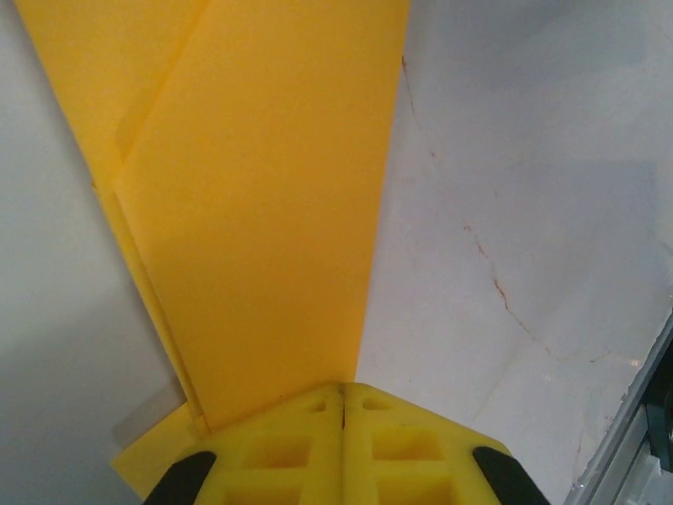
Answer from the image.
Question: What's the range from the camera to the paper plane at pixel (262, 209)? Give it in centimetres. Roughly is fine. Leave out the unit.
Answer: 8

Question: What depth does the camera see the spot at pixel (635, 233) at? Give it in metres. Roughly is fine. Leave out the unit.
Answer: 0.20

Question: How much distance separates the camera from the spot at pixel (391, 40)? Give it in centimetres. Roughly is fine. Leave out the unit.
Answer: 9

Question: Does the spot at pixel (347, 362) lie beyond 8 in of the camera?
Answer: No.

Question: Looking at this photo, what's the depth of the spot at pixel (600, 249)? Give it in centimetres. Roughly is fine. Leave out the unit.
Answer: 17

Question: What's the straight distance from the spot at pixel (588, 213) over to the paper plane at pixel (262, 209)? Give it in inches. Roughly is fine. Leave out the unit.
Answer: 6

